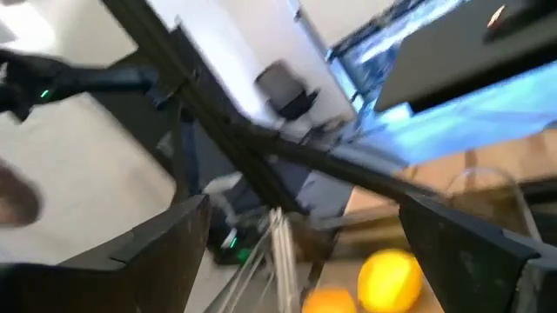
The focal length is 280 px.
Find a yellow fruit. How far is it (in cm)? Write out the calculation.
Pixel: (327, 300)
Edge pixels: (305, 300), (353, 300)
Size in pixels = 353 − 305 = 48 px
Actual size ≈ 5.1 cm
Depth = focal length × actual size / size in pixels = 280 × 5.1 / 48 = 29.8 cm
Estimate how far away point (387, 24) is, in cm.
255.6
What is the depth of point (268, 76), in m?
3.334
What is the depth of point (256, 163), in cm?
35.1
